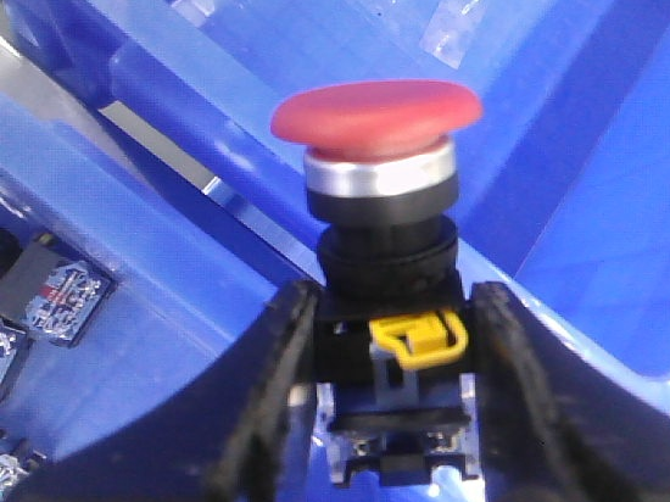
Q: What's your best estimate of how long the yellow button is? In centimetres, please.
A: 1.5 centimeters
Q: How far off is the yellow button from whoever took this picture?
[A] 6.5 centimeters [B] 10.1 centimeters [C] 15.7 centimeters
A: [B]
